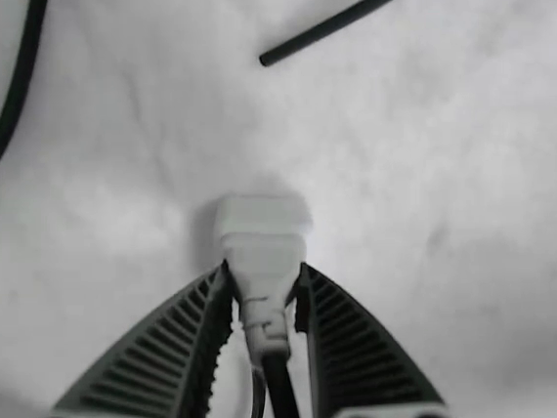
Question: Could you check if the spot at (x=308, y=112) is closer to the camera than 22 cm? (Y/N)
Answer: Y

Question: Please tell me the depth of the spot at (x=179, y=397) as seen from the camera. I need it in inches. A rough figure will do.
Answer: around 3 in

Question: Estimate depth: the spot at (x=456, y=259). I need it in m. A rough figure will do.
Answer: around 0.15 m

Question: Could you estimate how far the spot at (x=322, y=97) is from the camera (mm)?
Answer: around 127 mm

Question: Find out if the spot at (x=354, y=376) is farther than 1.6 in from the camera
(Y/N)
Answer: Y

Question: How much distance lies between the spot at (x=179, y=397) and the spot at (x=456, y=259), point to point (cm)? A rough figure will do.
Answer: around 10 cm

